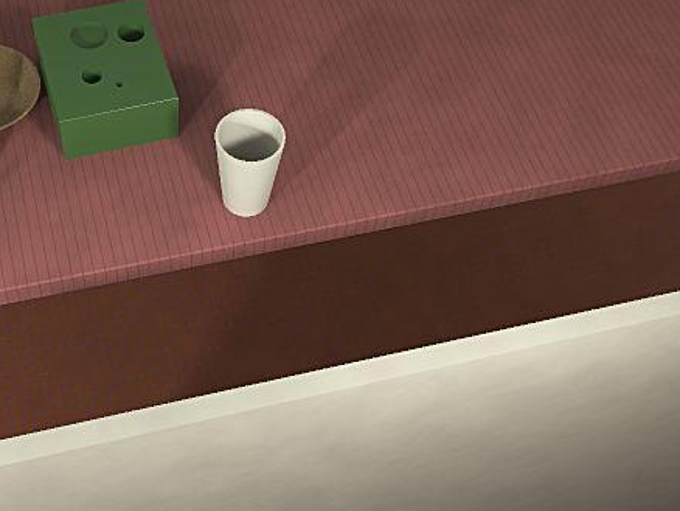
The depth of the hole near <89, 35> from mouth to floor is 0.7 cm.
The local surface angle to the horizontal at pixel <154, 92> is 0 deg.
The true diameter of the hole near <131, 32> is 3.1 cm.
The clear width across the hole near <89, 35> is 4.3 cm.
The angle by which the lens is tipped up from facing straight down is 33 deg.
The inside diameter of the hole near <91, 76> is 2.2 cm.
